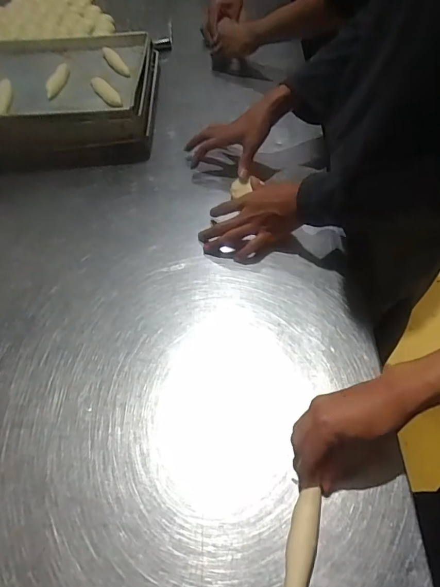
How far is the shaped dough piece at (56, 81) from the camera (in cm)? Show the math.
Edge pixels: (69, 67), (46, 95)
Actual span ≈ 7.7 cm
Span in the image = √((69 − 46)² + (95 − 67)²) = 36 px
Focal length ≈ 410 px
Depth = focal length × actual span ÷ span in the image = 410 × 7.7 ÷ 36 = 87.7 cm
